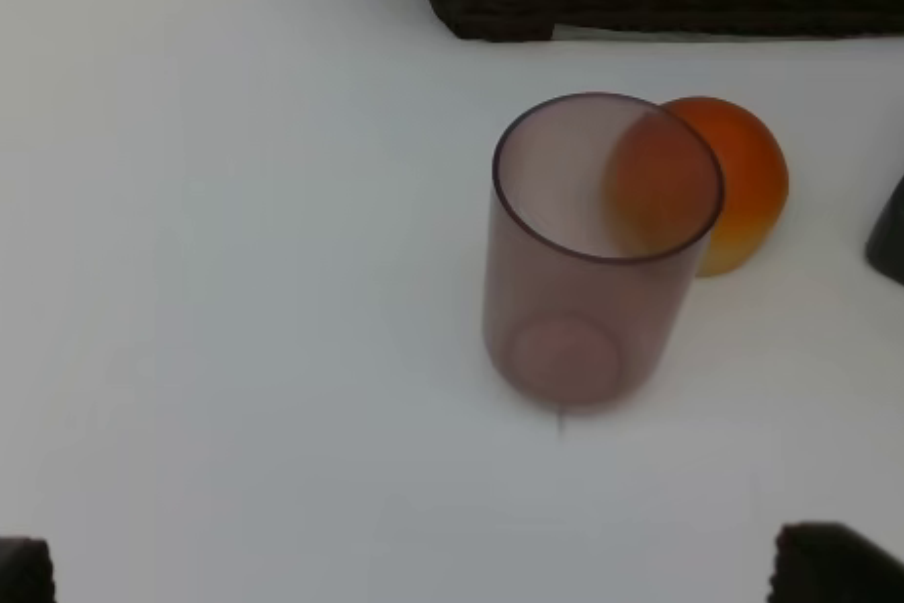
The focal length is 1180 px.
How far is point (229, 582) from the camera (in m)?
0.393
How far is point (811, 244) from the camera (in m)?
0.469
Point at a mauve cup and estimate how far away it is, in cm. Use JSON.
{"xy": [608, 186], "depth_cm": 40.6}
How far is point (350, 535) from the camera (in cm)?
40.2
